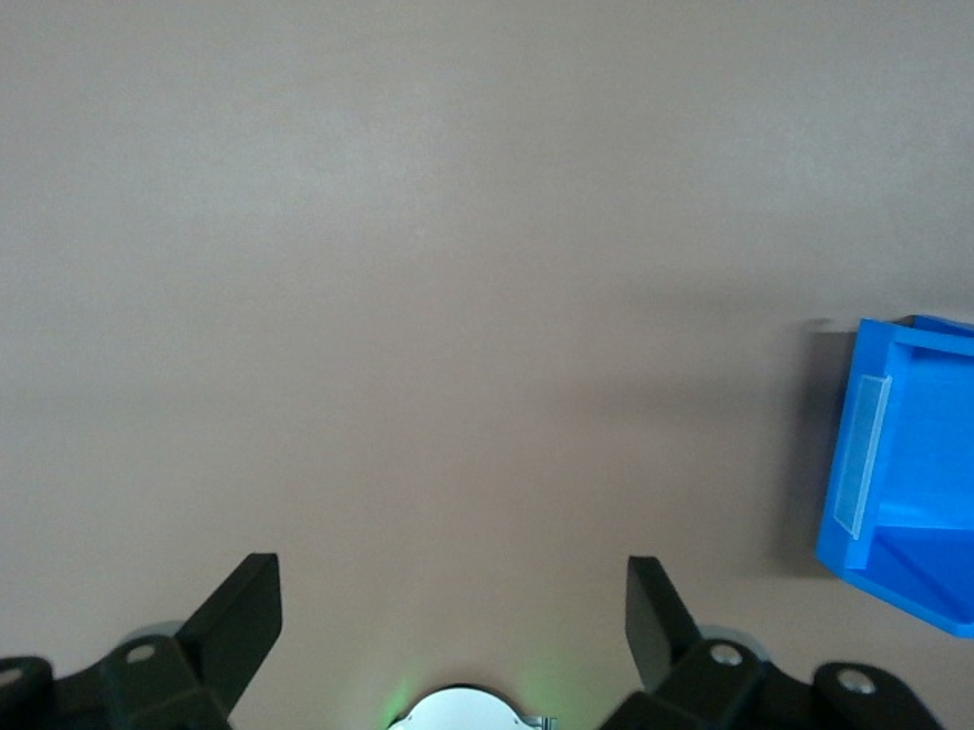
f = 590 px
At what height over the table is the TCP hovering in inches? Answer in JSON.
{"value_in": 17.1}

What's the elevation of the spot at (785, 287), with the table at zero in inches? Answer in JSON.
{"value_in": 0.0}

